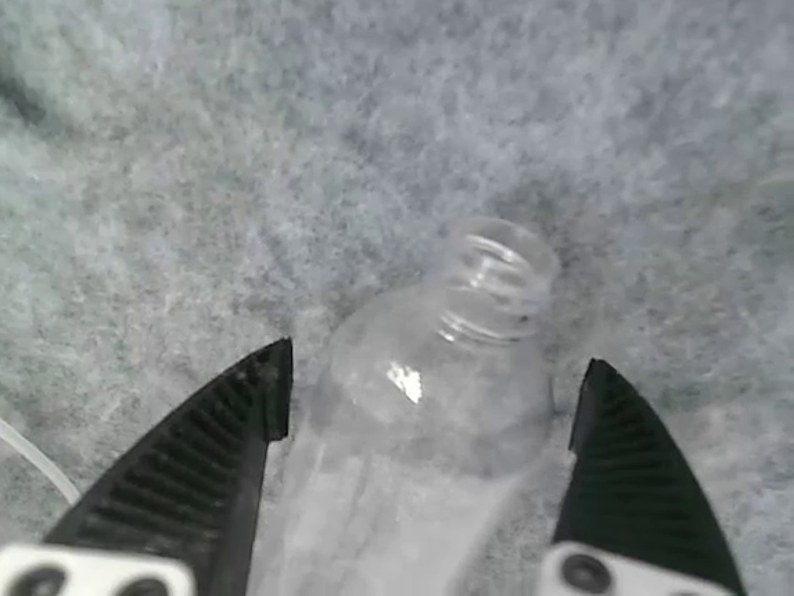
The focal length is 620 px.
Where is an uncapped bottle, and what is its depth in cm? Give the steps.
Position in the image: (435, 416)
Edge pixels: (317, 385), (533, 463)
Apparent size = sqrt((533 - 317)^2 + (463 - 385)^2) = 230 px
Real size ≈ 5.1 cm
Distance = focal length * real size / apparent size = 620 * 5.1 / 230 = 13.7 cm
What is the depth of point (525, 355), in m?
0.13
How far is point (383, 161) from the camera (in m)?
0.12
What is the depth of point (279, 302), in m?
0.13
